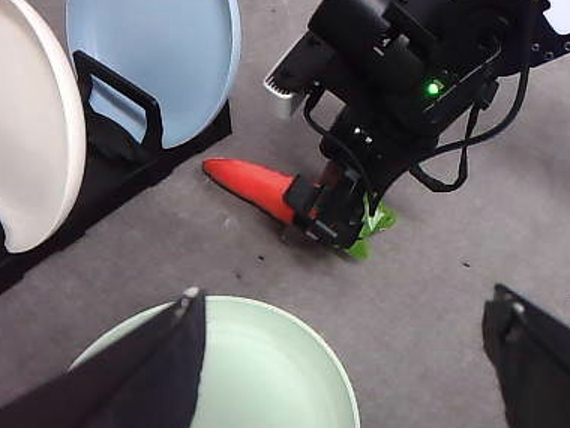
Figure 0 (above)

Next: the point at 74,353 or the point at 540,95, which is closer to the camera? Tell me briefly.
The point at 74,353, I think.
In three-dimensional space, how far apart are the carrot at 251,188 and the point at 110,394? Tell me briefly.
Just about 480 mm.
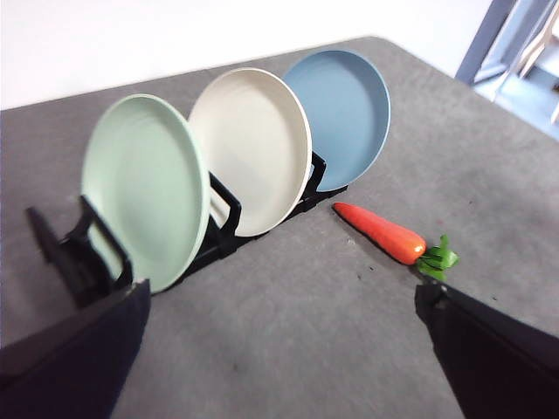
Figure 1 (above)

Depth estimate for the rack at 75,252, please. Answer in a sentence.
Its depth is about 439 mm.
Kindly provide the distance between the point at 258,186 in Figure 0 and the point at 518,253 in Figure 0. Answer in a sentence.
I get 221 mm.
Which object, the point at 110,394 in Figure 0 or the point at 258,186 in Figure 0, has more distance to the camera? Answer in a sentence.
The point at 258,186 in Figure 0 is deeper.
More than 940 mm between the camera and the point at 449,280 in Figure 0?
No.
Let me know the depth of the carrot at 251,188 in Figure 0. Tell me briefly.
Maybe 572 mm.
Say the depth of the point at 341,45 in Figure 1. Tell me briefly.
Around 999 mm.
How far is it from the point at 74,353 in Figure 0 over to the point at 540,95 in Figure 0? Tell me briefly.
Around 490 mm, point to point.
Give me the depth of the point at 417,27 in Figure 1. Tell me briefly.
About 1204 mm from the camera.
